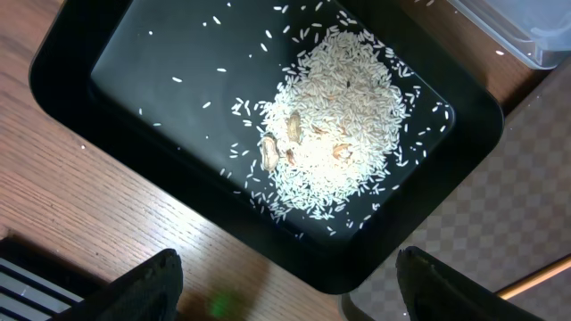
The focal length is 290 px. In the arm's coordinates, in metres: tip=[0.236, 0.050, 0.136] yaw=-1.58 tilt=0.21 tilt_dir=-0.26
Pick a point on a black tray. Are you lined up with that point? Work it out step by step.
Black tray: pixel (102, 75)
Going straight down, the gripper lands at: (277, 157)
Offset right in the picture ~ -0.131 m
Offset up in the picture ~ 0.062 m
Picture right, in the arm's axes = (cos(yaw), sin(yaw)) = (cos(-1.58), sin(-1.58)) = (-0.009, -1.000)
Picture up, in the arm's axes = (-sin(yaw), cos(yaw)) = (1.000, -0.009)
Move = offset right * picture right + offset up * picture up = -0.131 * (-0.009, -1.000) + 0.062 * (1.000, -0.009) = (0.063, 0.130) m
Target = tip + move = (0.236, 0.050) + (0.063, 0.130) = (0.299, 0.180) m
Length of the move = sqrt(0.063**2 + 0.130**2) = 0.144 m
Lined up (within 0.02 m)? 0.144 >= 0.02, so no
